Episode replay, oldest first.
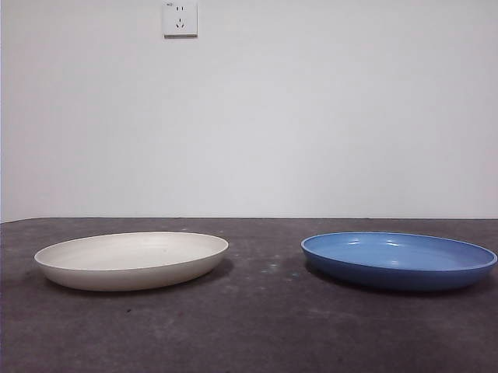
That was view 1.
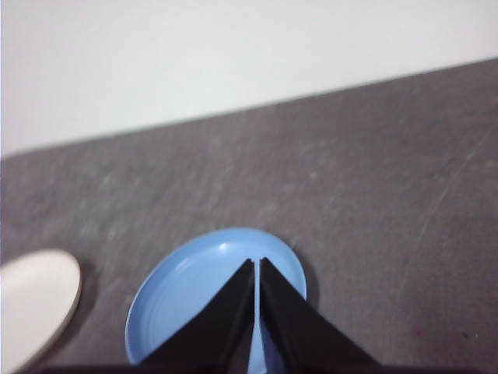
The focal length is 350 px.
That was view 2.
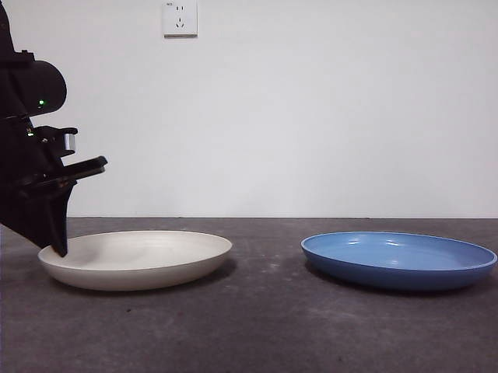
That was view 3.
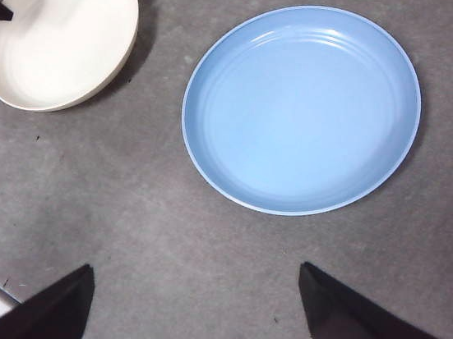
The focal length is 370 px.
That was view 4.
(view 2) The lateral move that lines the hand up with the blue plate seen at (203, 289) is 2.4in to the left.
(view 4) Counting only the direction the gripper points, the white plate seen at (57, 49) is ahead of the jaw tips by 14.4in.
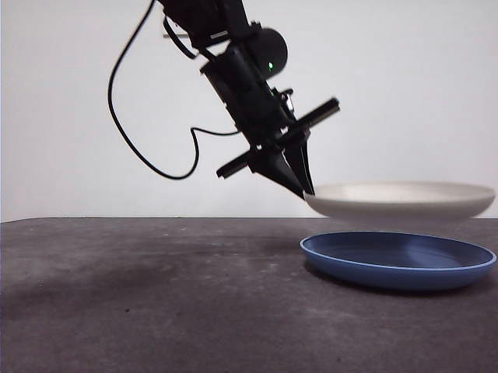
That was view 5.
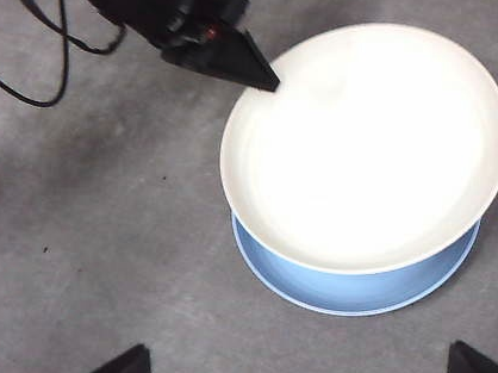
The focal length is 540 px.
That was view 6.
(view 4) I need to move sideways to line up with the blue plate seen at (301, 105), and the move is 3.8in to the right.
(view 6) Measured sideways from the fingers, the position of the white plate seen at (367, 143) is 2.1in to the right.
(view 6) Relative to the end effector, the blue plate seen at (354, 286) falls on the right.
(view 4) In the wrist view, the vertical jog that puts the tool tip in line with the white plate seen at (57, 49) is 2.5in up.
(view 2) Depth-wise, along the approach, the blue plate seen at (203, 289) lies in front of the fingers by 9.3in.
